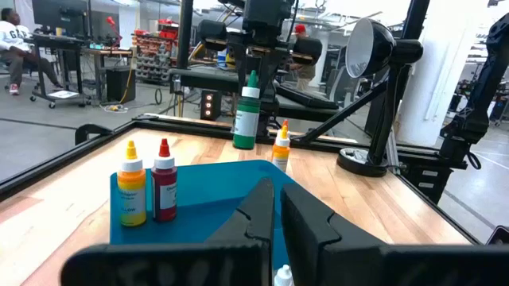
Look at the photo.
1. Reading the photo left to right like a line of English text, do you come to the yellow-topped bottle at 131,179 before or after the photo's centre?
before
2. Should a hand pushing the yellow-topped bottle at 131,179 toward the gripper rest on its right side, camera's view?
no
